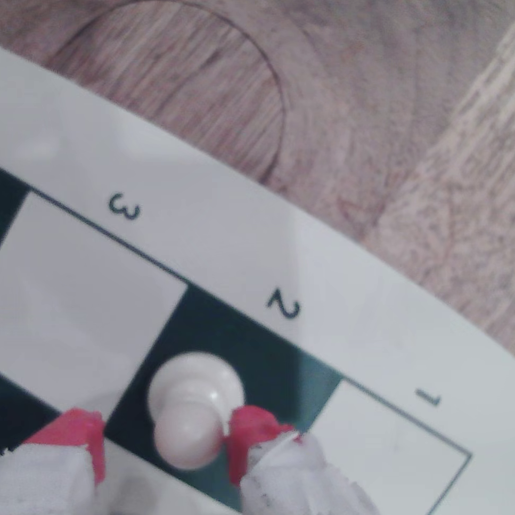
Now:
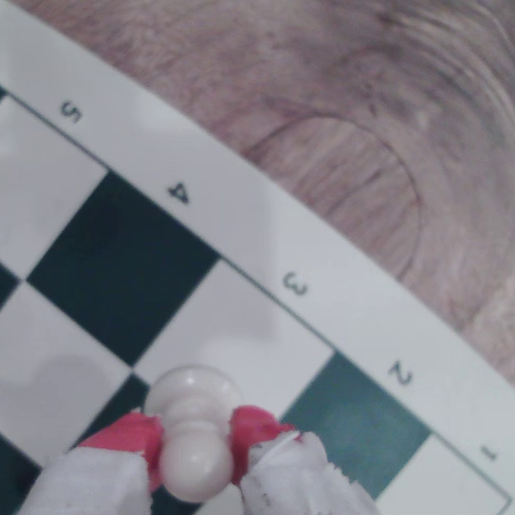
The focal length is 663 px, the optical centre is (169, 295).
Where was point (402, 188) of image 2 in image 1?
[253, 67]
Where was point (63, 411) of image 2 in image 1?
out of view
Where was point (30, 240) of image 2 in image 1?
out of view
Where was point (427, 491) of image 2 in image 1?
[349, 454]
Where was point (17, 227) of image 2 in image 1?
out of view
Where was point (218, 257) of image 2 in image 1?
[27, 189]
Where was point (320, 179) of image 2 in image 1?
[142, 75]
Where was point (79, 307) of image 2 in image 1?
out of view
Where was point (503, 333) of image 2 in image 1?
[424, 235]
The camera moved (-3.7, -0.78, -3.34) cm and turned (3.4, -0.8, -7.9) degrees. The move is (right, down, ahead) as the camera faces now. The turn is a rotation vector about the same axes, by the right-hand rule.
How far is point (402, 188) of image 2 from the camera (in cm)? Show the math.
Same point in image 1: (253, 67)
Lens distortion: too large to triangulate
Depth ≈ 16.2 cm
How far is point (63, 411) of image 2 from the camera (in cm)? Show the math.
Same point in image 1: out of view, so can't triangulate
Depth ≈ 17.1 cm
